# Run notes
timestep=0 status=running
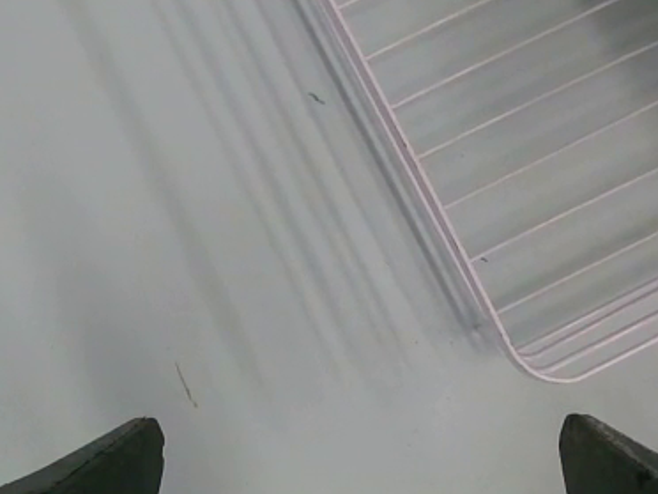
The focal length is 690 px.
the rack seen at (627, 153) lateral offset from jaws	Right 0.145 metres
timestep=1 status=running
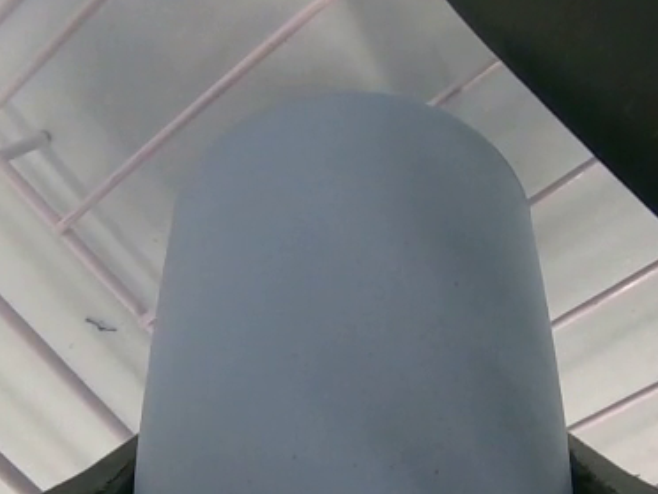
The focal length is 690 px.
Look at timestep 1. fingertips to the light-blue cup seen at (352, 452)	0.062 metres
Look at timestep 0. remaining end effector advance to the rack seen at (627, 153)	0.240 metres
